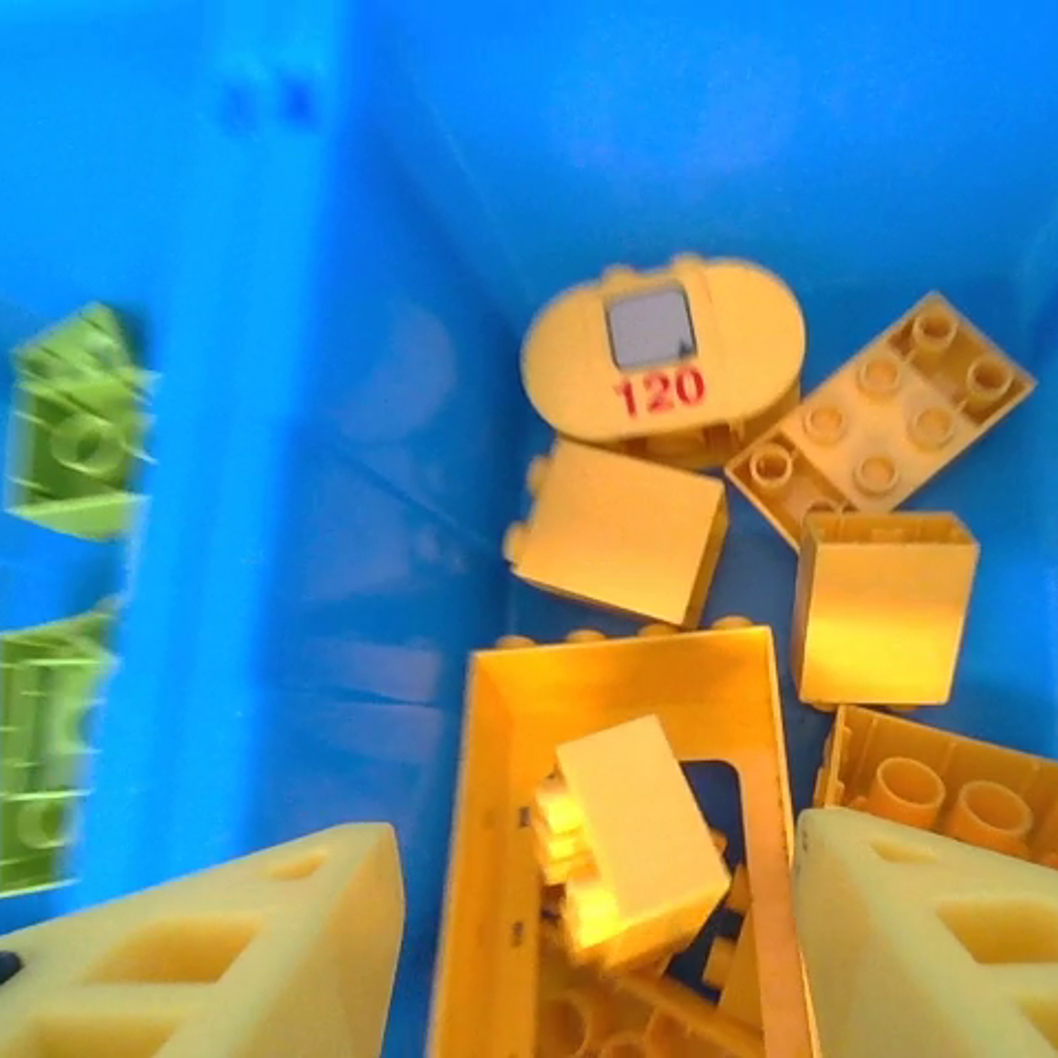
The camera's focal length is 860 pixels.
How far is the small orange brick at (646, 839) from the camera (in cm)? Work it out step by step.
Physical size: about 3.1 cm
Edge pixels: (545, 874), (703, 820)
Apparent size = sqrt((703 - 545)^2 + (874 - 820)^2) = 167 px
Distance = focal length * physical size / apparent size = 860 * 3.1 / 167 = 16.0 cm
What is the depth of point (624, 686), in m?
0.182
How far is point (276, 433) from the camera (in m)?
0.118
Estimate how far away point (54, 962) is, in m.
0.063
